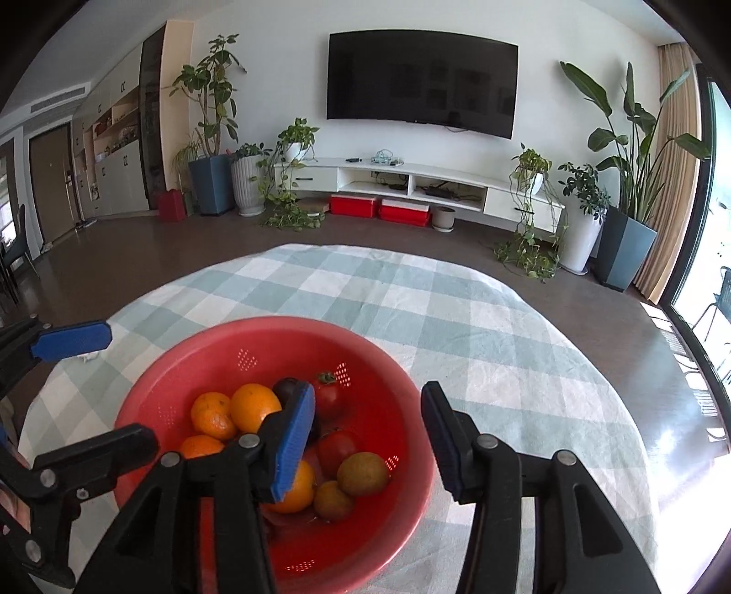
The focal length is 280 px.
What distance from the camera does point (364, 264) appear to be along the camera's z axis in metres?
0.404

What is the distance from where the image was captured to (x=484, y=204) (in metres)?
1.552

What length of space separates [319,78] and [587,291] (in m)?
2.435

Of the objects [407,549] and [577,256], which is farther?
[577,256]

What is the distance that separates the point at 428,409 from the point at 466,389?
149 mm

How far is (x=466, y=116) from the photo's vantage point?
4.799 feet

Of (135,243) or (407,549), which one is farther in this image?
(135,243)

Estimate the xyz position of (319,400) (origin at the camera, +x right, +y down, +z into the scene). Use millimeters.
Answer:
(-33, 58, 188)

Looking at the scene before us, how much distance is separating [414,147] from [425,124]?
198 mm

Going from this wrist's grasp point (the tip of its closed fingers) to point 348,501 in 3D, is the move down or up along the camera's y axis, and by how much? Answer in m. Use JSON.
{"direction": "down", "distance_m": 0.068}

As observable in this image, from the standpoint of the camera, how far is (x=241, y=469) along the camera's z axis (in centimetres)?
6.2

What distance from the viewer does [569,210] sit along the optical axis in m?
1.382

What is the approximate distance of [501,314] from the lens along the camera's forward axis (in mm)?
323

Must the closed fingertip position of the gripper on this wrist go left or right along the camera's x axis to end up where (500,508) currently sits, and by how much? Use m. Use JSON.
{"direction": "right", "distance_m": 0.030}

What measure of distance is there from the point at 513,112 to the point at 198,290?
6.796 feet

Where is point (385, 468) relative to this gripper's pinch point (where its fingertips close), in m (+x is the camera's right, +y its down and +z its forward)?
(0.010, 0.046, 0.009)

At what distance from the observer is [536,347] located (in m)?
0.276

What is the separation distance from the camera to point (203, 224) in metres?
1.996

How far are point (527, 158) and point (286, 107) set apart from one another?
6.042ft

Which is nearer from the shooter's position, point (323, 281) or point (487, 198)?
point (323, 281)

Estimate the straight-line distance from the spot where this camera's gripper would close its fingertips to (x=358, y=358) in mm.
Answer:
64

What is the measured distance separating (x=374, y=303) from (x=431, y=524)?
0.244m

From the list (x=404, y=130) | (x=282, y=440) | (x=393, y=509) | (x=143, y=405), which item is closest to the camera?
(x=282, y=440)

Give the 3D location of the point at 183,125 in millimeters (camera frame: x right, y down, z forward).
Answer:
(-1901, -1991, 1930)

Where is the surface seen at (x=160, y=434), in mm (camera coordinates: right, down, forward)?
(-142, 80, 142)

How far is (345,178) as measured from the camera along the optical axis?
1.846 metres

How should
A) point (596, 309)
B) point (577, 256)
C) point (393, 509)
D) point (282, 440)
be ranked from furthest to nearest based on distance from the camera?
point (577, 256), point (596, 309), point (393, 509), point (282, 440)
